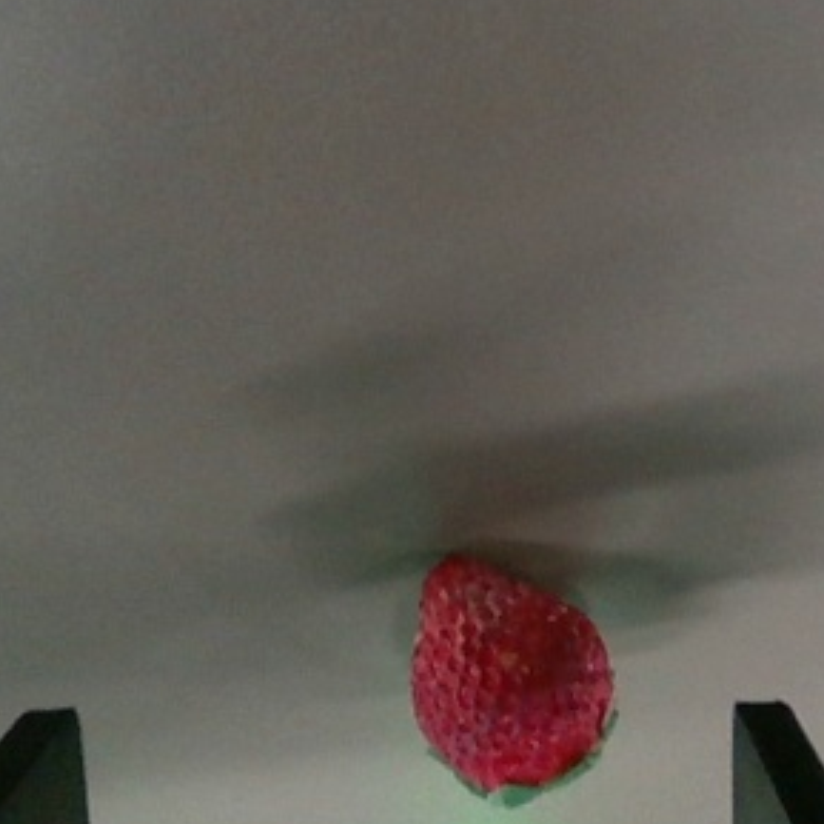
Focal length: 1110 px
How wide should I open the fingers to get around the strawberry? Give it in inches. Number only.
1.2
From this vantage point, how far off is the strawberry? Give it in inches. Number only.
6.2
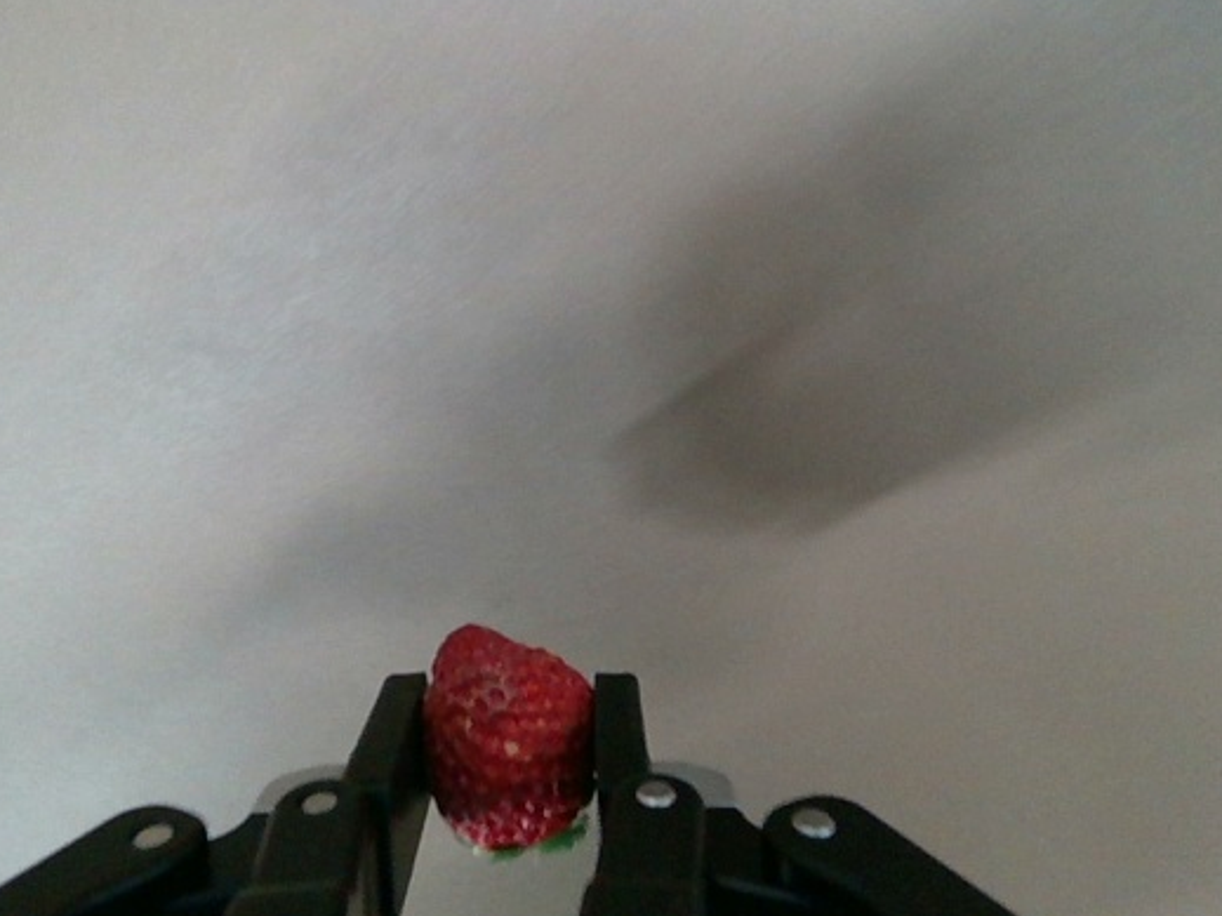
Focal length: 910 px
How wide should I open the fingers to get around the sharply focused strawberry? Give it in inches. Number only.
1.0
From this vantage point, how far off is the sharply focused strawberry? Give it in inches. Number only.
5.1
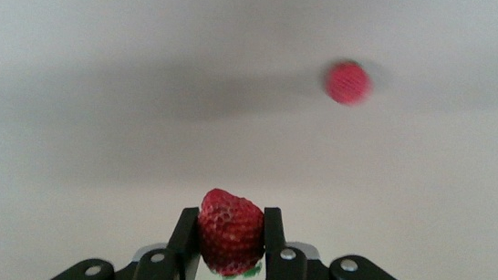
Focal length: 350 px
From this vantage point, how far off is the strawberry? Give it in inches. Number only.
5.3
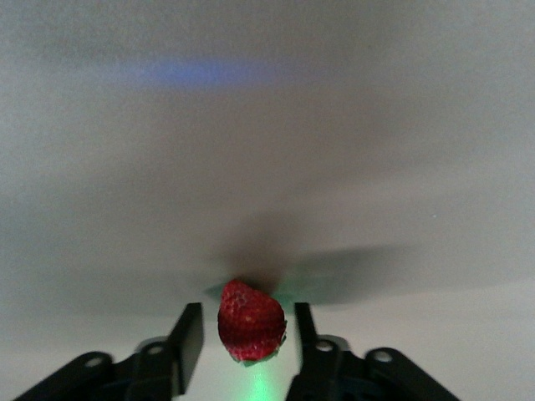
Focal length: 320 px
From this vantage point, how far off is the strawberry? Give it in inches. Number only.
5.2
